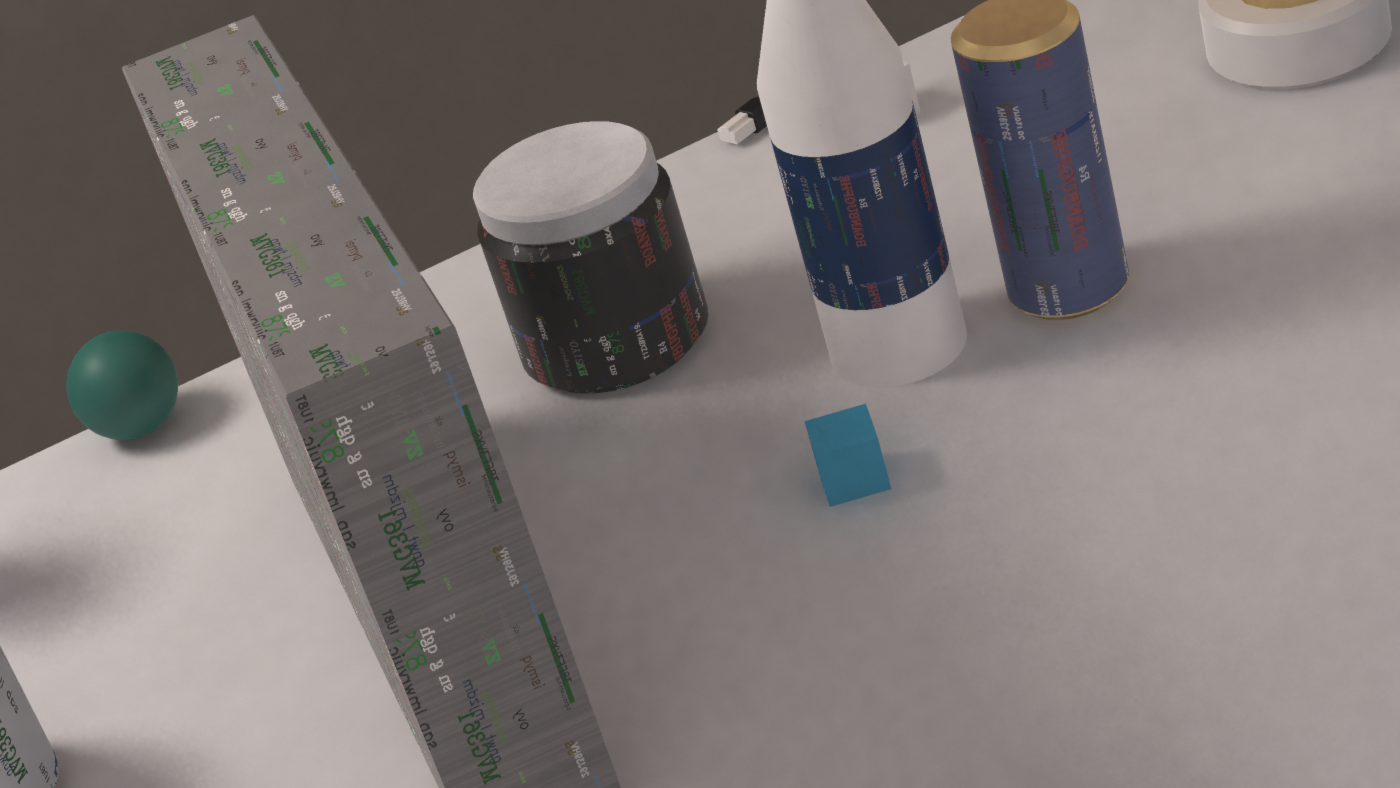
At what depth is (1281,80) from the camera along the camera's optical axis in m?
1.274

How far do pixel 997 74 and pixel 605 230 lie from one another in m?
0.183

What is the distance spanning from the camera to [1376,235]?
45.81 inches

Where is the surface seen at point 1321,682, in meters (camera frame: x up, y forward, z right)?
(-0.100, 0.949, 0.215)

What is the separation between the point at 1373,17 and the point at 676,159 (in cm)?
34.5

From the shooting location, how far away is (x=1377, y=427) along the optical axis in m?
1.057

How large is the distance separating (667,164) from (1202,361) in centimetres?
35.0

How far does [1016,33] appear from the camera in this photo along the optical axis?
3.622ft

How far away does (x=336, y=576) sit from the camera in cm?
114.9

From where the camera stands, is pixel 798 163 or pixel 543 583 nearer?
pixel 543 583

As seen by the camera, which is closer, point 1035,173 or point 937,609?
point 937,609

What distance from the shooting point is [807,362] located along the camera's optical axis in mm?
1193

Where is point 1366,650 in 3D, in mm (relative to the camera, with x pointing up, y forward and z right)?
(-89, 956, 232)

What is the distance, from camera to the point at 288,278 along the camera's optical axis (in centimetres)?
92.1

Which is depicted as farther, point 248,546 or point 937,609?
point 248,546

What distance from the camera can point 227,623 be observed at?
114.1cm

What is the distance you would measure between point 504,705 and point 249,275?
0.171m
